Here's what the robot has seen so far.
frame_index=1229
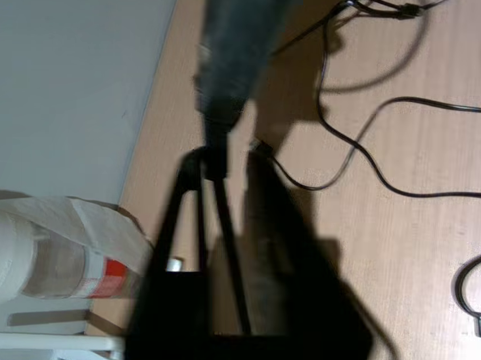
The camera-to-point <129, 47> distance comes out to 0.486 m.
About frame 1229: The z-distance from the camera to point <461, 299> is 0.316 m.
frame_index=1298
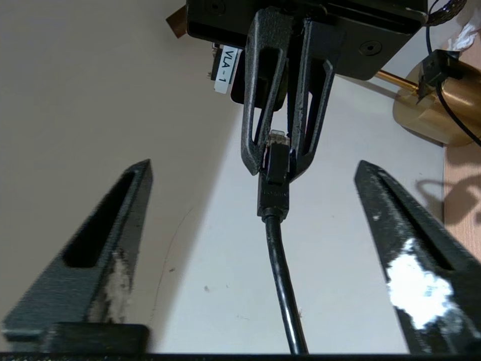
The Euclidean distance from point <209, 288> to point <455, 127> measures 0.446 m.
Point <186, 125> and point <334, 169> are 0.228 m apart.
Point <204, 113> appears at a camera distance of 0.461 m.
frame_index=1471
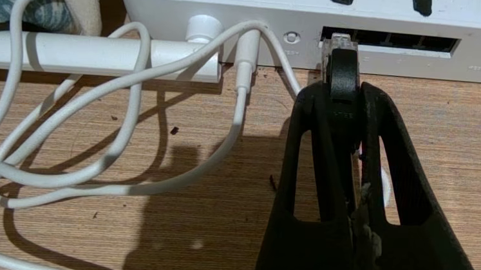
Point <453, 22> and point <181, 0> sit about 0.100 m from each other.
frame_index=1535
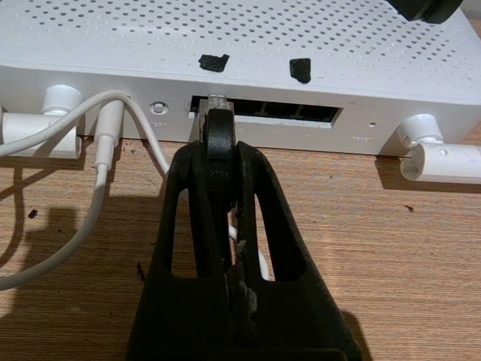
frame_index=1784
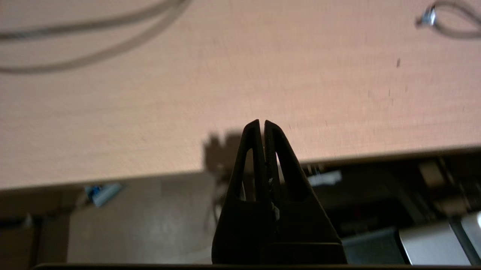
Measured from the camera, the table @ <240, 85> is 0.273 m away.
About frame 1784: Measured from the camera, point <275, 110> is 0.262 m away.
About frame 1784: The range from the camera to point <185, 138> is 0.256 m.
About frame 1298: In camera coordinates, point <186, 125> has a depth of 0.443 m.
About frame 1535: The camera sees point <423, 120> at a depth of 0.161 m.
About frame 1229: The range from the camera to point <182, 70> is 0.523 m.
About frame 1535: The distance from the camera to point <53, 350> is 0.113 m.
